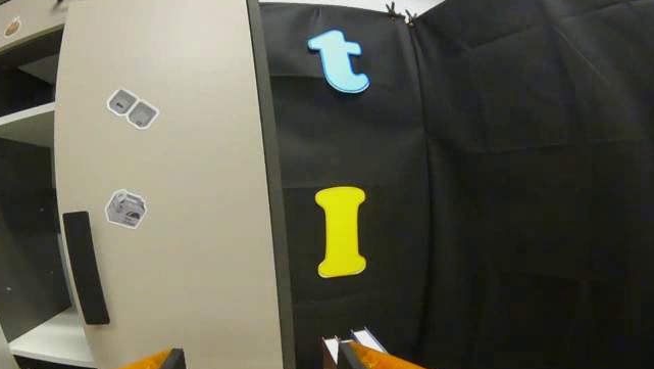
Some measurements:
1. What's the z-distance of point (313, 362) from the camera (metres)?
0.989m
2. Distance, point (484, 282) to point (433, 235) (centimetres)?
27.9cm
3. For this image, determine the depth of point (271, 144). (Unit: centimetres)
39.1cm
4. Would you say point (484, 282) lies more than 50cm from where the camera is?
Yes
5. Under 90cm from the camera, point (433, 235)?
No
